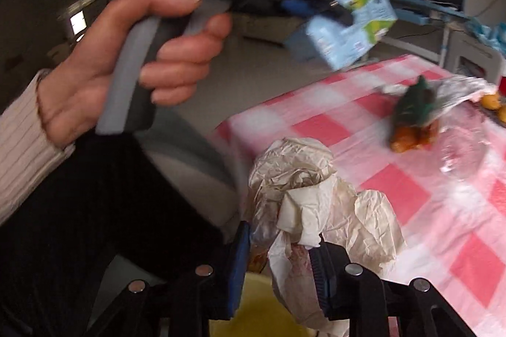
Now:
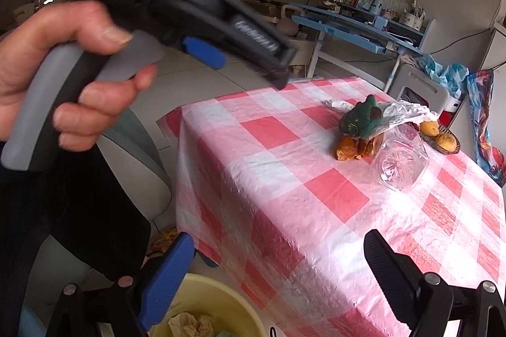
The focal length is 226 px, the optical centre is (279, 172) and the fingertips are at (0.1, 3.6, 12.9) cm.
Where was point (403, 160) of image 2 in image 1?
[463, 147]
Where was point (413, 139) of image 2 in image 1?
[473, 119]
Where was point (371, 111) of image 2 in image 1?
[423, 95]
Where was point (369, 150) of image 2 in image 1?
[427, 137]
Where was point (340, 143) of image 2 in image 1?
[396, 134]
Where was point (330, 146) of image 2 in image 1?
[386, 139]
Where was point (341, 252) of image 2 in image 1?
[399, 259]
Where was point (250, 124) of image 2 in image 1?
[301, 125]
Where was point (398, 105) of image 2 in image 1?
[451, 82]
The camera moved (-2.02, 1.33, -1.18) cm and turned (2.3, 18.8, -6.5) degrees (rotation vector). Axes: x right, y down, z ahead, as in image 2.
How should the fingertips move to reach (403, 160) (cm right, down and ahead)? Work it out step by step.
Match in image 1: (463, 147)
Lens distortion: too large to triangulate
Estimated depth ≈ 22.9 cm
Right of the camera ≈ 14.2 cm
Down from the camera ≈ -1.4 cm
Offset = (right, down, depth) − fingertips = (14.2, -1.4, 22.9) − (0.1, 3.6, 12.9) = (14.1, -5.0, 10.0) cm
Between the fingers? no
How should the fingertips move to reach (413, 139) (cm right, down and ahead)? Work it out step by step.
Match in image 1: (473, 119)
Lens distortion: too large to triangulate
Estimated depth ≈ 24.9 cm
Right of the camera ≈ 17.2 cm
Down from the camera ≈ -4.3 cm
Offset = (right, down, depth) − fingertips = (17.2, -4.3, 24.9) − (0.1, 3.6, 12.9) = (17.1, -7.9, 12.0) cm
Between the fingers? no
